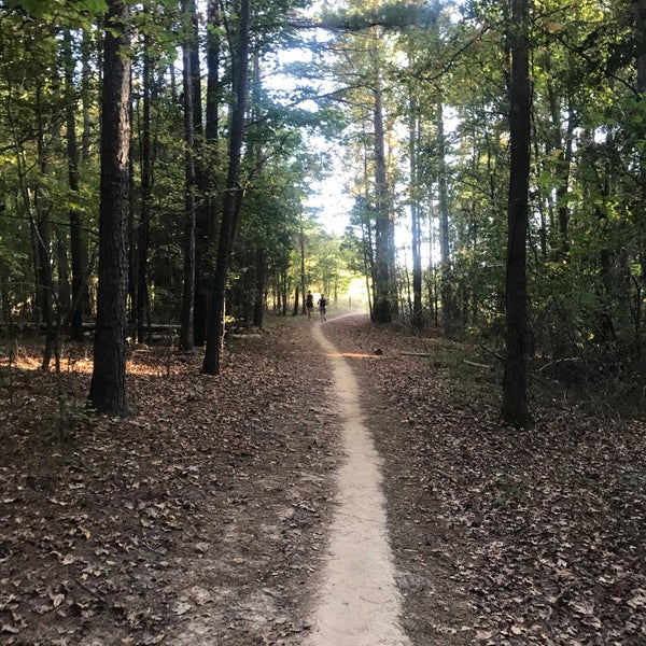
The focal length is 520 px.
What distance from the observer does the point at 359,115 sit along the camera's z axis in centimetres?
2841

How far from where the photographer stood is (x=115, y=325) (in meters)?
8.26

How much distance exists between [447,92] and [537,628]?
1054cm

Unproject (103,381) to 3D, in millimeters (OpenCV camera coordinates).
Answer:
(-3464, 928, 8203)

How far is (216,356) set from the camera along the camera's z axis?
1293cm

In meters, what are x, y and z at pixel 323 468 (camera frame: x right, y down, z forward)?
(0.01, 2.22, 7.90)

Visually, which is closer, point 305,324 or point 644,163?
point 644,163

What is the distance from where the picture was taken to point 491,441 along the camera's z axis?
9.12 metres

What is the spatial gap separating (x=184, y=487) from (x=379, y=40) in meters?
14.4

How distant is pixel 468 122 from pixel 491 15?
26.4 feet

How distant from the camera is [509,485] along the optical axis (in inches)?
290

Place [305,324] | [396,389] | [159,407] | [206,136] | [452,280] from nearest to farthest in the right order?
[159,407], [396,389], [206,136], [452,280], [305,324]

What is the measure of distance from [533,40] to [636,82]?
6251 mm

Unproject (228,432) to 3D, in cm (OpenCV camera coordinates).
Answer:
(-162, 188, 891)

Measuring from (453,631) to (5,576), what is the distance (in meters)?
3.75

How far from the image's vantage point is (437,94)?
10984 millimetres

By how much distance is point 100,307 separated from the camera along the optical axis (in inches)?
323

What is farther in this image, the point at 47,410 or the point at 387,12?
the point at 387,12

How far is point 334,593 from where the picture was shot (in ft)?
15.6

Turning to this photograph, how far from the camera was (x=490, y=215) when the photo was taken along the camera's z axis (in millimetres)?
15570

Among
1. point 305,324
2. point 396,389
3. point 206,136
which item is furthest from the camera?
point 305,324

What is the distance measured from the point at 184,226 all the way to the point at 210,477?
9811 mm
